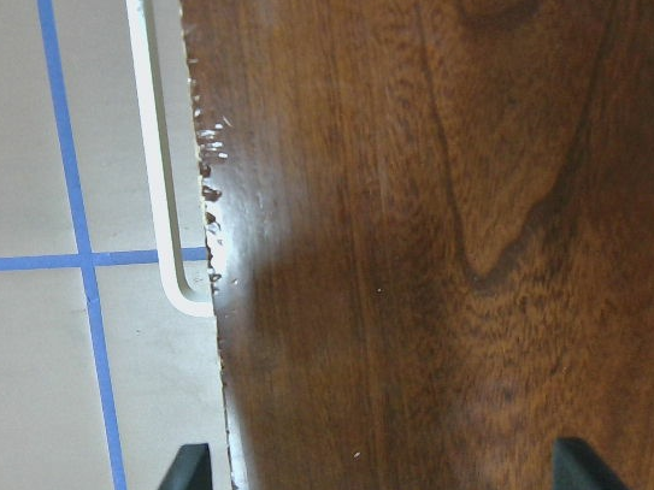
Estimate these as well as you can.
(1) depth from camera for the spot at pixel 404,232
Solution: Approximately 197 millimeters.
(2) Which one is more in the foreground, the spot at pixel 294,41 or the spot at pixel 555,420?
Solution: The spot at pixel 294,41.
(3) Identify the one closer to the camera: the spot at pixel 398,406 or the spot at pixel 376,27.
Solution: The spot at pixel 376,27.
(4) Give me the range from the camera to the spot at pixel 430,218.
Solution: Approximately 196 millimeters.
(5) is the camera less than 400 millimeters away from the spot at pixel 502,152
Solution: Yes.
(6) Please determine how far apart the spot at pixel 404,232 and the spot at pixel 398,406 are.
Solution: Approximately 67 millimeters.
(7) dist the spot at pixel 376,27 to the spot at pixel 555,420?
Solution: Approximately 159 millimeters.
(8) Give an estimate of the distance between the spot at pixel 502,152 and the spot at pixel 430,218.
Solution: Approximately 33 millimeters.
